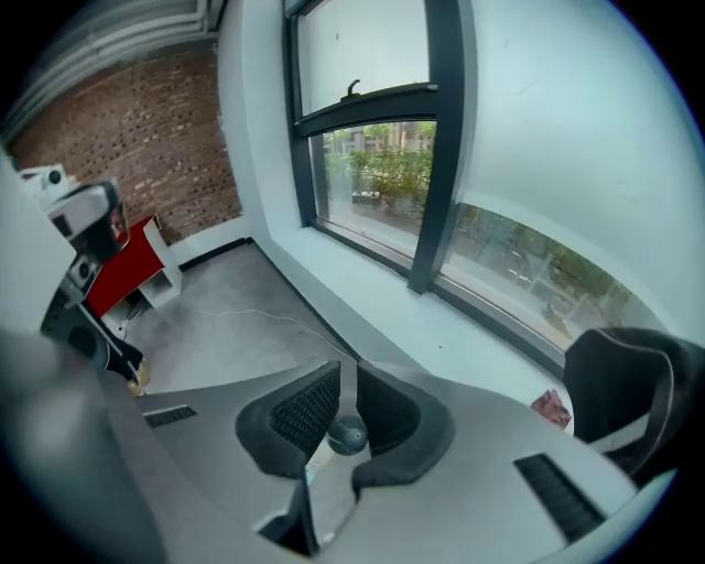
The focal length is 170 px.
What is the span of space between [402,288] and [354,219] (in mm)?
514

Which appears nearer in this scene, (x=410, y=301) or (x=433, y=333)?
(x=433, y=333)

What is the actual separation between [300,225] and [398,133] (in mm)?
896

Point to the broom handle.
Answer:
[349, 435]

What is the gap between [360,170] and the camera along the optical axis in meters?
0.739

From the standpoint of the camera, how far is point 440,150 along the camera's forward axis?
1.161ft

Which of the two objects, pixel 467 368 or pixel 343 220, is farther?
pixel 343 220

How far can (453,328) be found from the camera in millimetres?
502

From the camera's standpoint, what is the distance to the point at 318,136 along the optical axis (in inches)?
31.90

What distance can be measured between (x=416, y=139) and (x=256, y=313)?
4.288ft

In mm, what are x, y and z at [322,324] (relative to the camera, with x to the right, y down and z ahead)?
(-166, 283, 995)

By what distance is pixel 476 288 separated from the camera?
558mm

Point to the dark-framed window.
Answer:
(435, 143)

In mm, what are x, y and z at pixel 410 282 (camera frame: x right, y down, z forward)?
(248, 16, 649)

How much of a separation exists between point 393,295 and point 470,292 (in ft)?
1.006

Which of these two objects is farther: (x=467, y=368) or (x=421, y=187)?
(x=421, y=187)

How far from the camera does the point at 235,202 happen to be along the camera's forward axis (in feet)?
5.405

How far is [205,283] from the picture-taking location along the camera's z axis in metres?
1.328

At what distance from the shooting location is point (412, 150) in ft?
1.675
